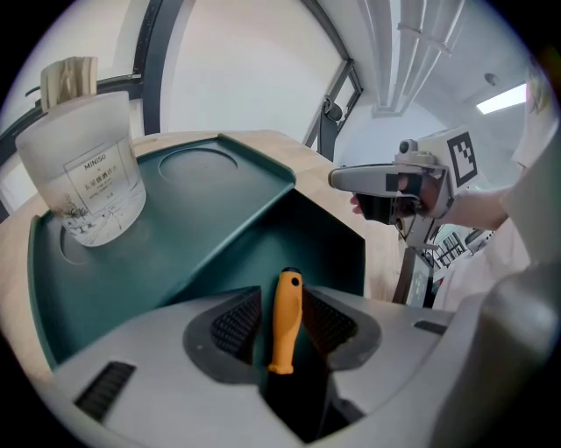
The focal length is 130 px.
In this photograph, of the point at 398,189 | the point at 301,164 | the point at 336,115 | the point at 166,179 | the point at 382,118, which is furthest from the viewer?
the point at 382,118

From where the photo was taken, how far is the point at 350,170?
0.128 m

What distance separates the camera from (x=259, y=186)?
0.128 metres

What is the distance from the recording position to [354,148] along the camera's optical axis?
1934mm

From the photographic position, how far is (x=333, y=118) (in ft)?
2.749

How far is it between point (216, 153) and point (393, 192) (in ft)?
0.685

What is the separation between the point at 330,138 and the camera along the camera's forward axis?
89.7cm

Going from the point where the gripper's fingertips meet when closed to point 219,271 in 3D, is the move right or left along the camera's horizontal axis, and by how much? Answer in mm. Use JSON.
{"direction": "left", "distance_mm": 73}

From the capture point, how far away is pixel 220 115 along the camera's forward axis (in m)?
0.614

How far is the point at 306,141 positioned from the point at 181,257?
1808 millimetres

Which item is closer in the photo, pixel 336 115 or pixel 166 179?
pixel 166 179

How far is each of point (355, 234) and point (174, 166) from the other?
21.8cm

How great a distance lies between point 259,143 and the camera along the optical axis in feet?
1.362

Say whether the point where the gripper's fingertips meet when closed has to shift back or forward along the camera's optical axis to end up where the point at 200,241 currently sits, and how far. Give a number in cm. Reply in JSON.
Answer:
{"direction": "back", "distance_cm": 3.6}

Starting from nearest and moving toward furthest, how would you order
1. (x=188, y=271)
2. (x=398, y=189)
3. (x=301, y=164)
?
1. (x=188, y=271)
2. (x=398, y=189)
3. (x=301, y=164)

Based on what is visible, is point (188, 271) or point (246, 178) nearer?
point (188, 271)

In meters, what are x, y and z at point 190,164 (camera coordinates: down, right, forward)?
(-0.059, -0.090, 0.112)

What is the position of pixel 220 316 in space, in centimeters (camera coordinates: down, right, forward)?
(4.3, -2.8, 5.1)

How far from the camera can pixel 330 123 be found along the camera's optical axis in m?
0.832

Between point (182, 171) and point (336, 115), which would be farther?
point (336, 115)

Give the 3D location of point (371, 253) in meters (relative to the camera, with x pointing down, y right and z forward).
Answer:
(0.061, 0.188, 0.239)

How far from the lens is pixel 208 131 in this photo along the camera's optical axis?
35.8 cm

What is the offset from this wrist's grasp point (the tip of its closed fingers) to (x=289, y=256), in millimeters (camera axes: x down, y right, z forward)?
(-10, 4, 61)

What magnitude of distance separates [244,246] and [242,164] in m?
0.098

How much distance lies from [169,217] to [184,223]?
12 millimetres

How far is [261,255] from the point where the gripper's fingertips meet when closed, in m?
0.060

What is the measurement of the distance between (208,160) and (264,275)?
0.472 feet
